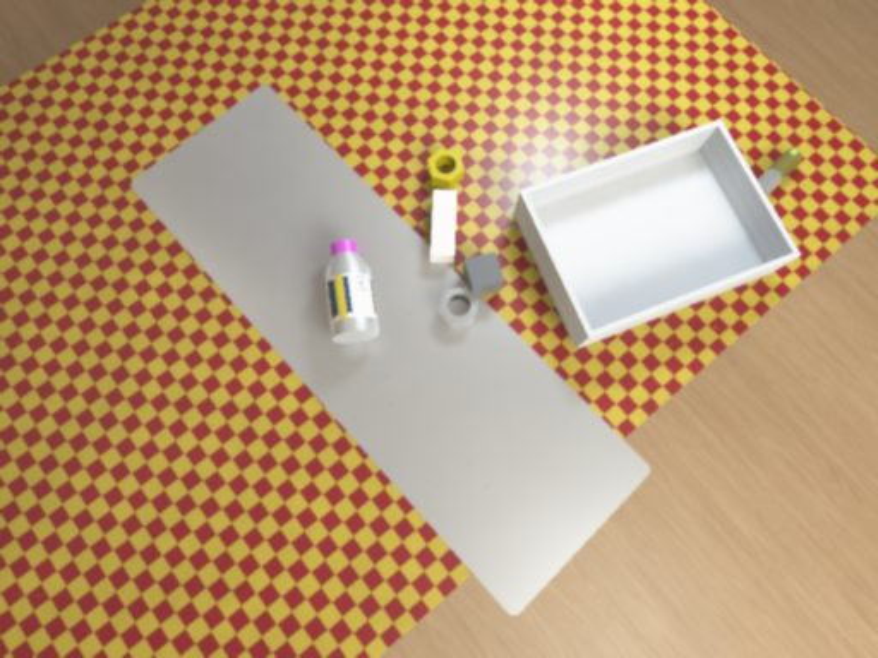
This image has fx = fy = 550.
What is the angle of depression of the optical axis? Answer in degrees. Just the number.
75
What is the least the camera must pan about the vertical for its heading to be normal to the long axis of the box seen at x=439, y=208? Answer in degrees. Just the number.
88
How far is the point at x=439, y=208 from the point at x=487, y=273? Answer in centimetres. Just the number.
10
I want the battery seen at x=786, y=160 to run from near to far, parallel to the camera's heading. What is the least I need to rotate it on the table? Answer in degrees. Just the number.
44
